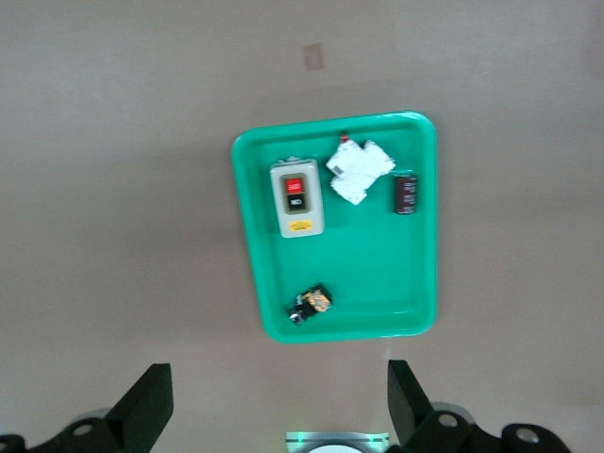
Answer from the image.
<question>from the fingertips, is the green tray @ x=372, y=257 under 90 centimetres away
Write 1 for yes and 0 for no.</question>
<answer>1</answer>
